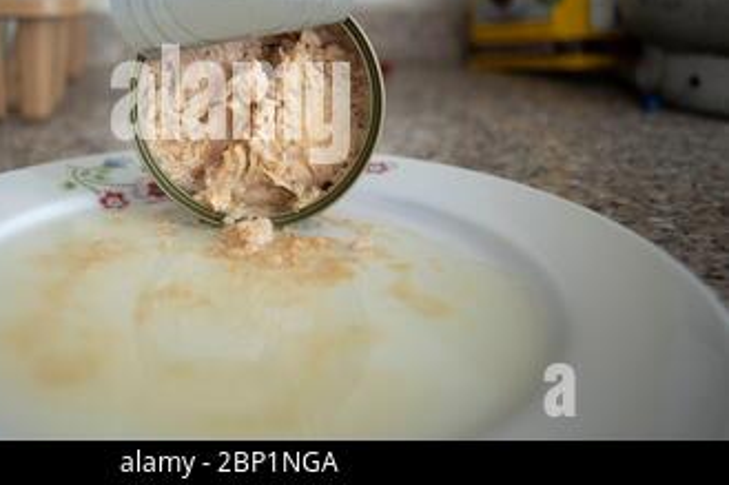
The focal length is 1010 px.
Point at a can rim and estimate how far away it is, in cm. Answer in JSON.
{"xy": [326, 195], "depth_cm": 34.3}
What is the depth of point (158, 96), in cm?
34.8
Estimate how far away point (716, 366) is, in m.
0.238
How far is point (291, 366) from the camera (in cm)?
26.5
